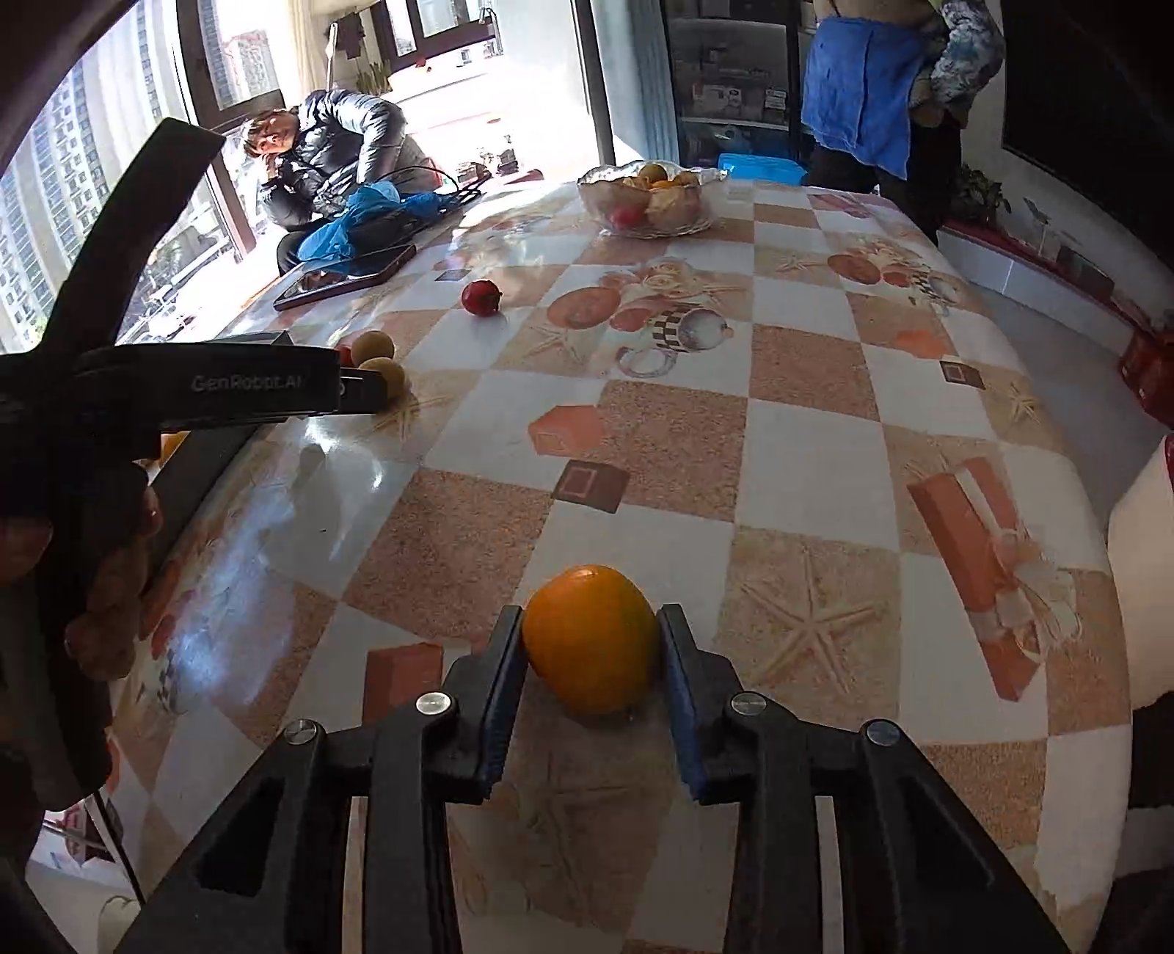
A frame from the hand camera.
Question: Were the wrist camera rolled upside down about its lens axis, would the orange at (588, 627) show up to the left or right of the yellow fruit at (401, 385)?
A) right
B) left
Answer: B) left

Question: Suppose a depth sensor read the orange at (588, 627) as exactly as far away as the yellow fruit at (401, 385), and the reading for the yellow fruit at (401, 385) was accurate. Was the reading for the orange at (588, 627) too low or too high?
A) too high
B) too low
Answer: A) too high

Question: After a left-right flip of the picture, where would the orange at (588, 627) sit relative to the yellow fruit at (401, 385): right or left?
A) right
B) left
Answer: B) left

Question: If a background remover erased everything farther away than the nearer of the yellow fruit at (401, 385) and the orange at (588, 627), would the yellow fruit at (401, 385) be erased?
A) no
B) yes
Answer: B) yes

